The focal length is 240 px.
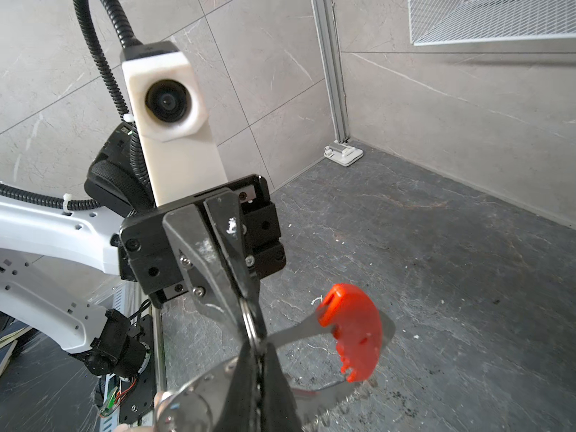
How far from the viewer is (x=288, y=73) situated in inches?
26.87

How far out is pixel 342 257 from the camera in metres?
0.515

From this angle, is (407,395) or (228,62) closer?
(407,395)

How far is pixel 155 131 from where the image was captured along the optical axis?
0.122 meters

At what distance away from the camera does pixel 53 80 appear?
1.468 feet

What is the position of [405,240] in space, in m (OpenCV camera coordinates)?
(0.223, 0.045, 0.499)

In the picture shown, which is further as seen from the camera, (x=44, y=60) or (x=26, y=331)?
(x=26, y=331)

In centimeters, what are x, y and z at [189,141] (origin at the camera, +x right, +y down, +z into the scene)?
(-5.9, -4.1, 13.6)

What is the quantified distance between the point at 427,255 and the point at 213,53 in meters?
0.621

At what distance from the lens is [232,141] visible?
2.258 feet

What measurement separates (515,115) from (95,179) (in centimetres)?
59.6

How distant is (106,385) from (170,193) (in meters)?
0.550

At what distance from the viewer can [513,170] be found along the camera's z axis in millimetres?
482

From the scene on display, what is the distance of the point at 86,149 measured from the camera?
0.522 meters

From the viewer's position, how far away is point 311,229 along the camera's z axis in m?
0.594

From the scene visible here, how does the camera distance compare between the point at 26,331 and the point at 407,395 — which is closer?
the point at 407,395

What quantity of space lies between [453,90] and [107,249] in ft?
2.033
